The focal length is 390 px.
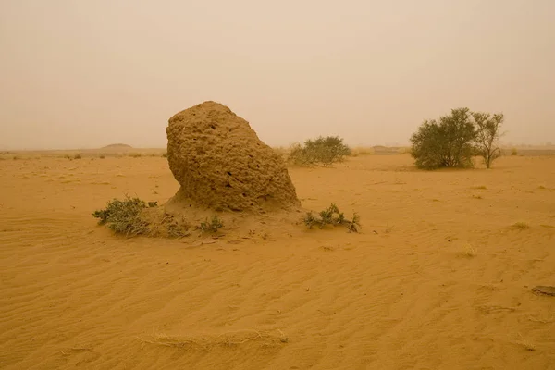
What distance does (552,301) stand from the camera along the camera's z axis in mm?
3723

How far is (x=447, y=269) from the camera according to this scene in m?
4.65

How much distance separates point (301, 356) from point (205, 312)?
3.61ft

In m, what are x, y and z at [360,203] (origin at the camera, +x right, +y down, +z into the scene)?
(1.94, 0.45, 9.23)

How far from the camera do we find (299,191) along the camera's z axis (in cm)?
1157

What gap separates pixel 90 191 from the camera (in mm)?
11484

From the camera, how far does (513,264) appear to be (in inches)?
190

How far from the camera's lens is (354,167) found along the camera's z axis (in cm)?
2041

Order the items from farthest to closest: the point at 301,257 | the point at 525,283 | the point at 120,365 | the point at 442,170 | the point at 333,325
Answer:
the point at 442,170 > the point at 301,257 > the point at 525,283 > the point at 333,325 > the point at 120,365

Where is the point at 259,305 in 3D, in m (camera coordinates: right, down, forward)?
(-0.17, 1.14, 3.72)

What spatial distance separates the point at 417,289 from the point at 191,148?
151 inches

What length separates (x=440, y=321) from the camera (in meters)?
3.38

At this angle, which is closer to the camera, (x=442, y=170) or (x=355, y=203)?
(x=355, y=203)

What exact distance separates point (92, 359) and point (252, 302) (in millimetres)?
1440

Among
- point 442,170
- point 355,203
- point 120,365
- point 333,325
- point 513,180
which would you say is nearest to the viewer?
point 120,365

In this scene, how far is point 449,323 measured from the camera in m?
3.35

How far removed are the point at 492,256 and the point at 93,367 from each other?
15.6 ft

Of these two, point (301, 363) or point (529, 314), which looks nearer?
point (301, 363)

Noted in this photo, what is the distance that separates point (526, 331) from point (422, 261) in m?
1.81

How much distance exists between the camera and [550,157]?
24781 millimetres

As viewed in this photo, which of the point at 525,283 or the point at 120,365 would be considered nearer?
the point at 120,365

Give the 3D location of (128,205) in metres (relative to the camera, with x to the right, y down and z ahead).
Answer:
(-2.52, 0.35, 6.64)

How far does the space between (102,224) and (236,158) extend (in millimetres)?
2717
